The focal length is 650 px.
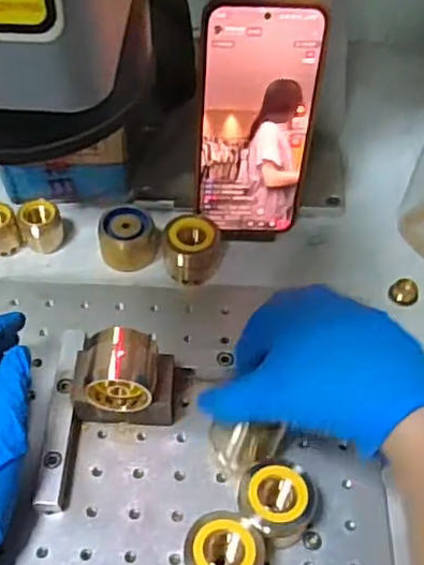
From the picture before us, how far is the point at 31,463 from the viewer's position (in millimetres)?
371

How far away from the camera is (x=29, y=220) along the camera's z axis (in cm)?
48.5

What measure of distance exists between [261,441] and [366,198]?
259mm

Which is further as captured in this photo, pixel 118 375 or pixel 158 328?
pixel 158 328

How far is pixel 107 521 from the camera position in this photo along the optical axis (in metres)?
0.359

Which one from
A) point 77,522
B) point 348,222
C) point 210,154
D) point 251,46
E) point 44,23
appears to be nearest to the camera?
point 44,23

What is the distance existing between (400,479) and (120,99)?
0.195 m

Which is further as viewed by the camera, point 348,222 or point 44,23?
point 348,222

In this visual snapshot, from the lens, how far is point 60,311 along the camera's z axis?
17.83 inches

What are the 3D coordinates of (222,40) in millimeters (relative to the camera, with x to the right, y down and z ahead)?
(6, -146, 414)

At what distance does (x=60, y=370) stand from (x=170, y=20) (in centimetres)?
24.6

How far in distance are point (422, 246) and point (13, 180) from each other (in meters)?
0.320

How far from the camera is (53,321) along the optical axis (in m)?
0.447

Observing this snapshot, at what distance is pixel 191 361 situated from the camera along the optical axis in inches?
16.77

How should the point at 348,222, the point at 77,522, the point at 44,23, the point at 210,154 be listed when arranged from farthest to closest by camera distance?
1. the point at 348,222
2. the point at 210,154
3. the point at 77,522
4. the point at 44,23

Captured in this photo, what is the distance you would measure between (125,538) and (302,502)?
103 millimetres

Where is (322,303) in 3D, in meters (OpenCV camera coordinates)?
(0.055, 0.011, 0.328)

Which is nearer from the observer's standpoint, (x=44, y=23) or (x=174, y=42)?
(x=44, y=23)

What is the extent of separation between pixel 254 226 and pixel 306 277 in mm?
55

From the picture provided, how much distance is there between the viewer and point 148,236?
48.0 centimetres

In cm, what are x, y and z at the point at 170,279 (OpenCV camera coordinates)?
(-3.2, -0.2, 48.0)

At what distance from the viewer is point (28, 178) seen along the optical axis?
1.652 feet

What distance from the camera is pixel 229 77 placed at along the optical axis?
0.429 meters
